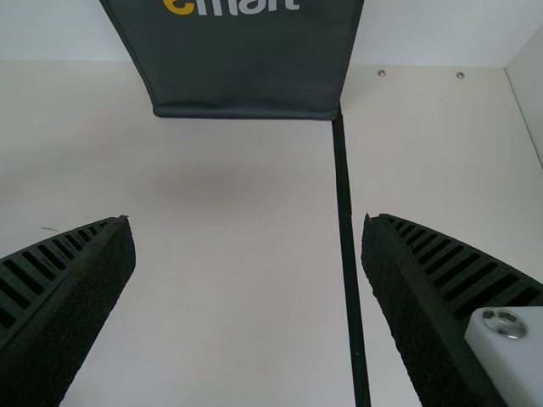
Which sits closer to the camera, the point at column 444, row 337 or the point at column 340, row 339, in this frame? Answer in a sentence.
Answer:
The point at column 444, row 337 is the nearer one.
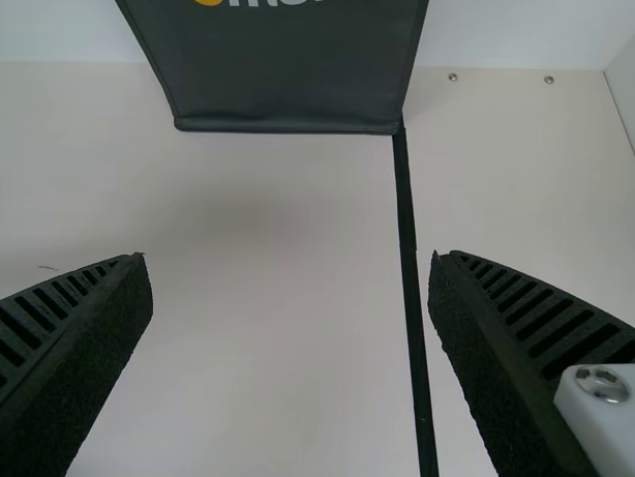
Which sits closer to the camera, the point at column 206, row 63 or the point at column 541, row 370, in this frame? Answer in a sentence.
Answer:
The point at column 541, row 370 is the nearer one.
